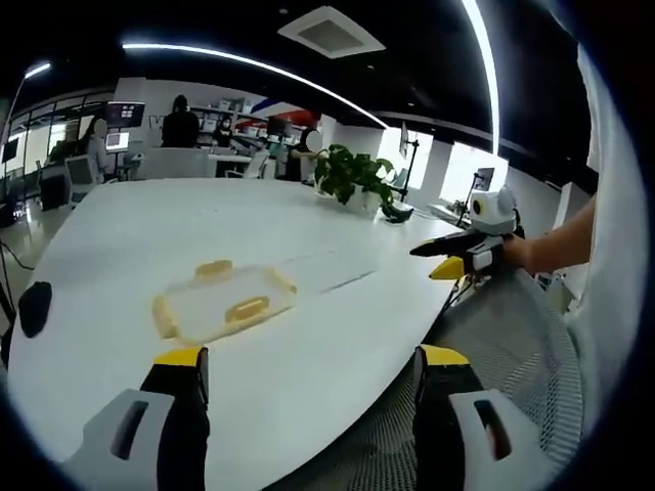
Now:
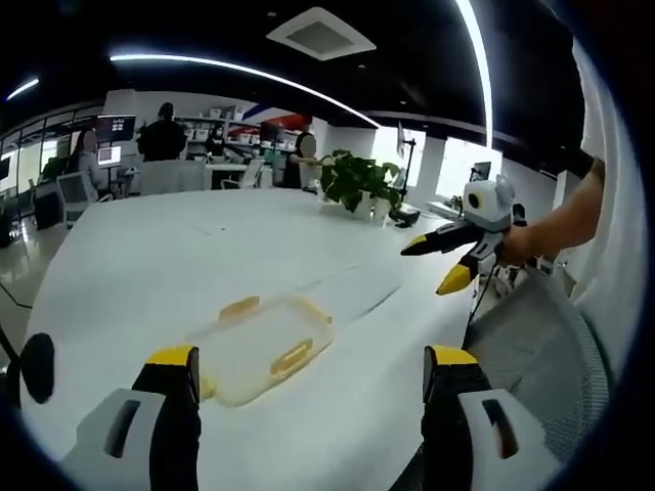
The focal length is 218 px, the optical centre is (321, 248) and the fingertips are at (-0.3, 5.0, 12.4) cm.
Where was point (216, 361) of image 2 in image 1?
[185, 310]
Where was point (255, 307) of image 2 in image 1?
[227, 271]
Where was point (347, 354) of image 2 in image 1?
[303, 318]
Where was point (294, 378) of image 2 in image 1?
[250, 331]
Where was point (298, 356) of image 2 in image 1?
[252, 309]
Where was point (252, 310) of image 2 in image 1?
[224, 274]
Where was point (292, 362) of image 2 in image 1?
[246, 314]
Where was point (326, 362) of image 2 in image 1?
[284, 322]
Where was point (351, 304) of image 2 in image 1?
[320, 280]
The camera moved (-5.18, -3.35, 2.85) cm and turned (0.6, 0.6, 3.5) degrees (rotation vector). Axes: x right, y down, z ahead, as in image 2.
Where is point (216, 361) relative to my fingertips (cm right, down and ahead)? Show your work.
Same point in image 1: (185, 310)
Lens distortion: too large to triangulate
Estimated depth ≈ 19.5 cm
Right of the camera ≈ -11.6 cm
Down from the camera ≈ 12.4 cm
Offset = (right, down, depth) − fingertips = (-11.6, 12.4, 19.5) − (-0.3, 5.0, 12.4) = (-11.3, 7.4, 7.1) cm
Between the fingers? no
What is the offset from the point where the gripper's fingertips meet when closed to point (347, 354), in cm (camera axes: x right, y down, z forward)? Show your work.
Same point in image 1: (303, 318)
Lens distortion: too large to triangulate
Estimated depth ≈ 24.5 cm
Right of the camera ≈ 3.2 cm
Down from the camera ≈ 13.2 cm
Offset = (right, down, depth) − fingertips = (3.2, 13.2, 24.5) − (-0.3, 5.0, 12.4) = (3.5, 8.2, 12.1) cm
Between the fingers? no
